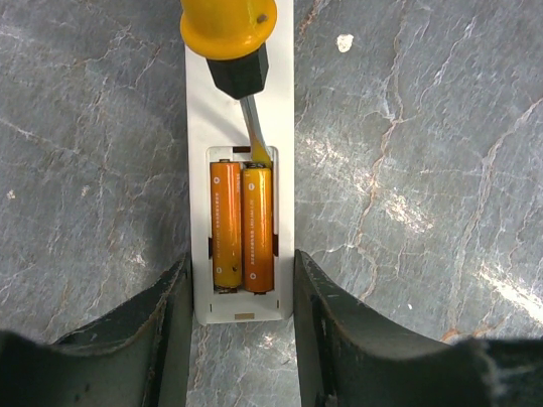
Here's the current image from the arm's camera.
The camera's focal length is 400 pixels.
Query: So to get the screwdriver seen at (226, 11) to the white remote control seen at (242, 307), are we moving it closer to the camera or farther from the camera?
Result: farther
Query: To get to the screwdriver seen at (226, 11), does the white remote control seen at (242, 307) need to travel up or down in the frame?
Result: up
